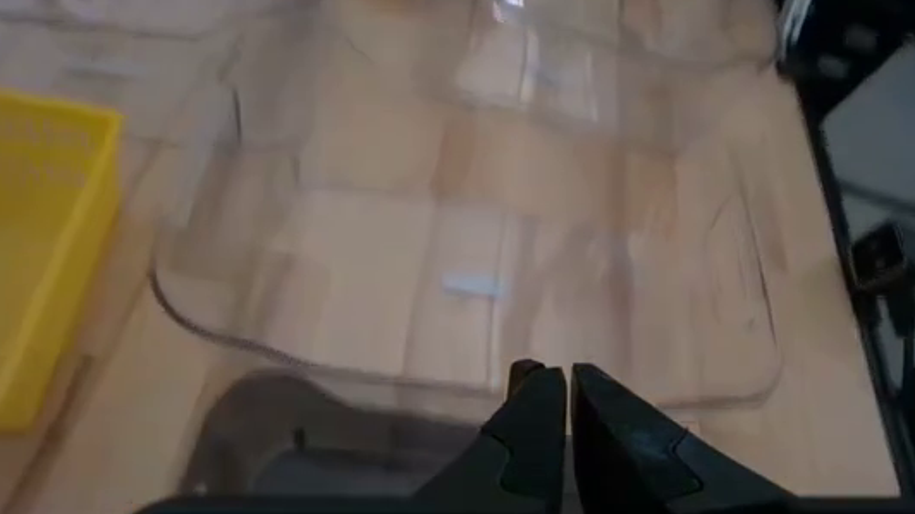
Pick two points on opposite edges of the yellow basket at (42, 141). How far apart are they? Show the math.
Real span ≈ 13.3 cm
Edge pixels: (44, 98), (44, 394)
Span in pixels = 394 - 98 = 296 px
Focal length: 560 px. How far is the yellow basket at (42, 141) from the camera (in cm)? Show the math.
Depth = focal length * real span / span in pixels = 560 * 13.3 / 296 = 25.2 cm
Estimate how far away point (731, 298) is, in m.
0.40
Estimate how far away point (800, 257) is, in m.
0.45
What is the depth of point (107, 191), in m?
0.27
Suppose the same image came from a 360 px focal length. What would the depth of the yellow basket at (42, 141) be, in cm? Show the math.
Depth = focal length * real span / span in pixels = 360 * 13.3 / 296 = 16.2 cm
